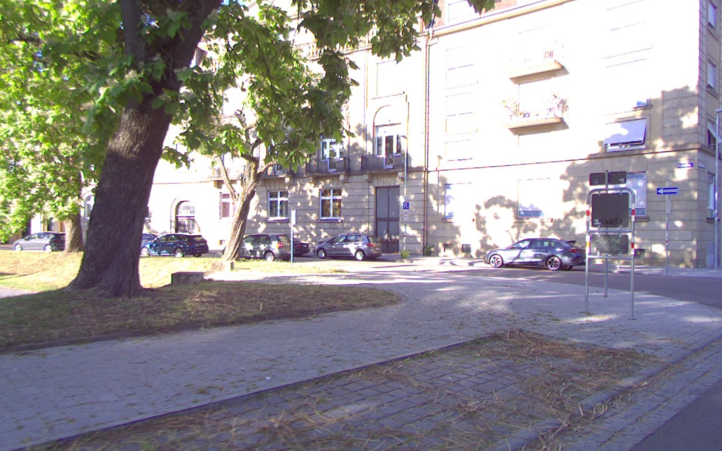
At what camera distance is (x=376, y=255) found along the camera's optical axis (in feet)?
104

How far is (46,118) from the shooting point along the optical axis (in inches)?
452

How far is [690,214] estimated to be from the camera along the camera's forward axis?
25592 mm

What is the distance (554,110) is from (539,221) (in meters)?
5.83

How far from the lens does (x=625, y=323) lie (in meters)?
8.70

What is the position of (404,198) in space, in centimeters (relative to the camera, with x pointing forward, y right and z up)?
(3458, 278, 174)

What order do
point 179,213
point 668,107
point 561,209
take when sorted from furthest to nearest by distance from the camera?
point 179,213 > point 561,209 > point 668,107

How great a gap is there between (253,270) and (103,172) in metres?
8.51

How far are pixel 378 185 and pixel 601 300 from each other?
25040 mm

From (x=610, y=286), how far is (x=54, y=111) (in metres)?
15.0

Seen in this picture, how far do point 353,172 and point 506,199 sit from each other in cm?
1055

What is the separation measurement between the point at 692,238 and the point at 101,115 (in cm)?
2612

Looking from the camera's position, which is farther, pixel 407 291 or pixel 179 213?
pixel 179 213

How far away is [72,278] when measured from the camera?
7.45 meters

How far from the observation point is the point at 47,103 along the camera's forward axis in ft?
43.0

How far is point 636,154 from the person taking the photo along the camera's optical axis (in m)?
27.1

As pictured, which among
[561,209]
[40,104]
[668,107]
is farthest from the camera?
[561,209]

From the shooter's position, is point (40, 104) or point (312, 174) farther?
point (312, 174)

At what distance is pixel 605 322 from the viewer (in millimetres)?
8711

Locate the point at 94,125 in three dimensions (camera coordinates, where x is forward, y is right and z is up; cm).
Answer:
(702, -381, 138)

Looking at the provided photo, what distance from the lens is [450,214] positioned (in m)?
33.1

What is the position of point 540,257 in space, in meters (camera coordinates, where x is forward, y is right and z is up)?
(24.44, 8.07, -1.40)
